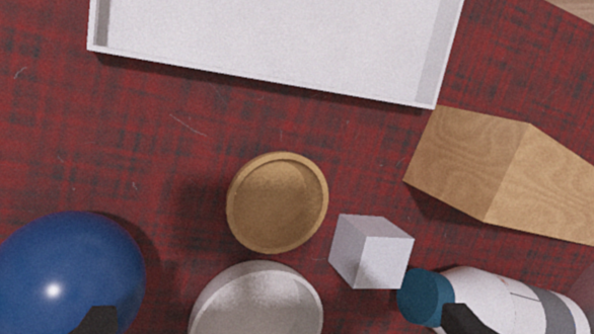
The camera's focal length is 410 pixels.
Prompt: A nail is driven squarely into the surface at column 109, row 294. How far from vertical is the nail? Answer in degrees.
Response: 37°

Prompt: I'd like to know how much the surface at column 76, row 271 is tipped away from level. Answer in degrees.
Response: 38°

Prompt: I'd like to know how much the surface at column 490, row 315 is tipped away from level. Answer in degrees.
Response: 31°

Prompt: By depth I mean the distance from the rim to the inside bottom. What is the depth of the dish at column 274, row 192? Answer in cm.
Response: 1.1 centimeters

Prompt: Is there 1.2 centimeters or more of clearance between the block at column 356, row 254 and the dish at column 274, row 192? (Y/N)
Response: Y

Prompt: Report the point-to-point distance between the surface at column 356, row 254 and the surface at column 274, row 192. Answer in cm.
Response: 5.1 centimeters

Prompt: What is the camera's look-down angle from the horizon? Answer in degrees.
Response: 62°

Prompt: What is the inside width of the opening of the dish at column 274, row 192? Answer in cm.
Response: 4.5 centimeters

